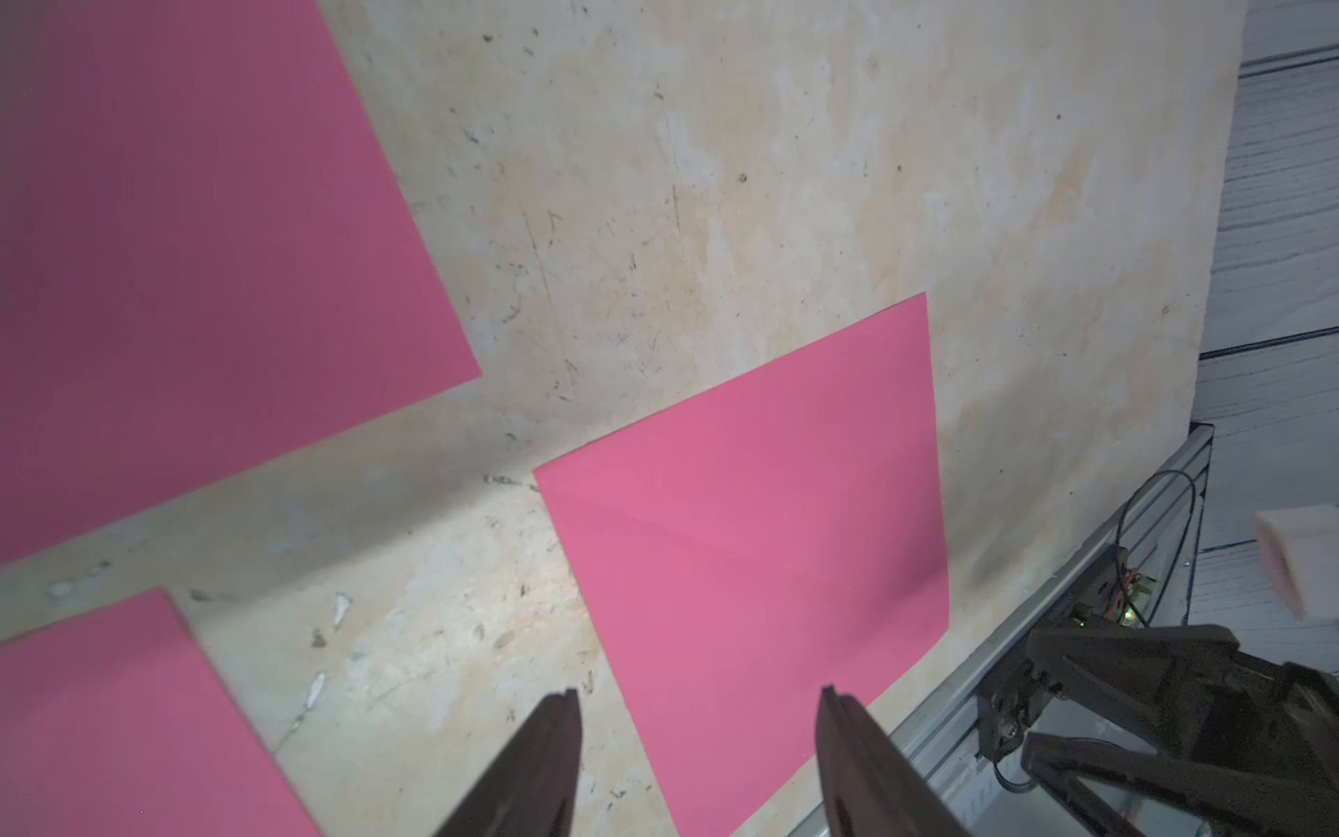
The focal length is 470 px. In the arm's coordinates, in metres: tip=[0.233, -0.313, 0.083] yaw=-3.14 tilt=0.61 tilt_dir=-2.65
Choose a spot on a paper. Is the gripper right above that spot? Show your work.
Paper: pixel (750, 518)
Where the gripper would land: (570, 566)
Gap right in the image ~ 0.074 m
Gap up in the image ~ 0.001 m
Image right, in the arm's axes = (cos(yaw), sin(yaw)) = (cos(-3.14), sin(-3.14)) = (-1.000, -0.002)
Image up, in the arm's axes = (-sin(yaw), cos(yaw)) = (0.002, -1.000)
Move = gap right * image right + gap up * image up = 0.074 * (-1.000, -0.002) + 0.001 * (0.002, -1.000) = (-0.074, -0.001) m
Target = tip + move = (0.233, -0.313) + (-0.074, -0.001) = (0.159, -0.314) m
Distance to move = sqrt((-0.074)**2 + (-0.001)**2) = 0.074 m
Lined up (within 0.02 m)? 0.074 >= 0.02, so no
